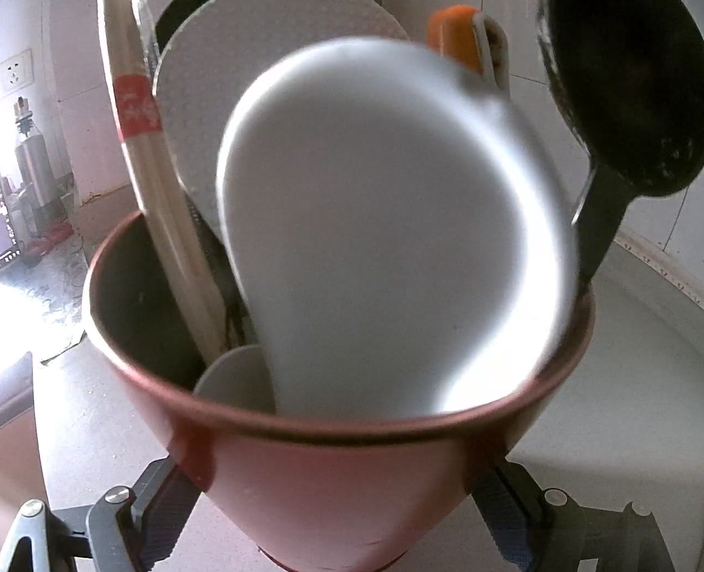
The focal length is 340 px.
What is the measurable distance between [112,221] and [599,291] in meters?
0.537

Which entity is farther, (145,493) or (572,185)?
(572,185)

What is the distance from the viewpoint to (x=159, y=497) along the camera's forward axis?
0.191 feet

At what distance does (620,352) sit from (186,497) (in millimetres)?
305

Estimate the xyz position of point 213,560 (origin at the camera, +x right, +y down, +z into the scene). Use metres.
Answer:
(-0.057, 0.113, 0.098)

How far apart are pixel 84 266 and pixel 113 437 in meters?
0.214

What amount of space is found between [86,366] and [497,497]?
235 millimetres

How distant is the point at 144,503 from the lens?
5.5 cm

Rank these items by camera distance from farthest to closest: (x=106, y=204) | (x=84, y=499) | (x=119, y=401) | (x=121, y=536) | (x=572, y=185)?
(x=106, y=204) → (x=572, y=185) → (x=119, y=401) → (x=84, y=499) → (x=121, y=536)

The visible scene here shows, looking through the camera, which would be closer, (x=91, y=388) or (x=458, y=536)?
(x=458, y=536)

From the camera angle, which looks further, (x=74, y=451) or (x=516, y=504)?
(x=74, y=451)

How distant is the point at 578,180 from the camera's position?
0.263m

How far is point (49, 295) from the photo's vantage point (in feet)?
0.731

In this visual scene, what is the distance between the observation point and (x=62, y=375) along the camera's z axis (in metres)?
0.159

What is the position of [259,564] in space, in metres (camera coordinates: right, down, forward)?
(-0.037, 0.114, 0.102)

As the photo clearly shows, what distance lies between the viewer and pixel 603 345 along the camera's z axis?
0.712 feet

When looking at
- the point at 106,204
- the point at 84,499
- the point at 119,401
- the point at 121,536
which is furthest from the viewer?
the point at 106,204

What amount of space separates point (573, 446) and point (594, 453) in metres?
0.018

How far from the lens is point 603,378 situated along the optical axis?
19.2cm

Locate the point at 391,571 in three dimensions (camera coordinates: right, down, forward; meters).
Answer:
(0.019, 0.120, 0.106)

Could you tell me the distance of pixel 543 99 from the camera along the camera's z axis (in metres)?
0.252

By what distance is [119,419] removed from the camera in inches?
5.63
